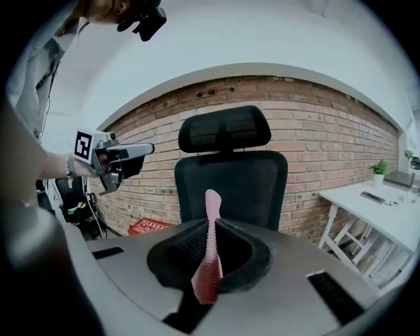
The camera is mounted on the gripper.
Under 20 centimeters from the camera, the surface at 224,124? -> No
Under 100 centimeters from the camera, the surface at 287,182? -> Yes
Under 150 centimeters from the camera, the surface at 133,120? -> Yes
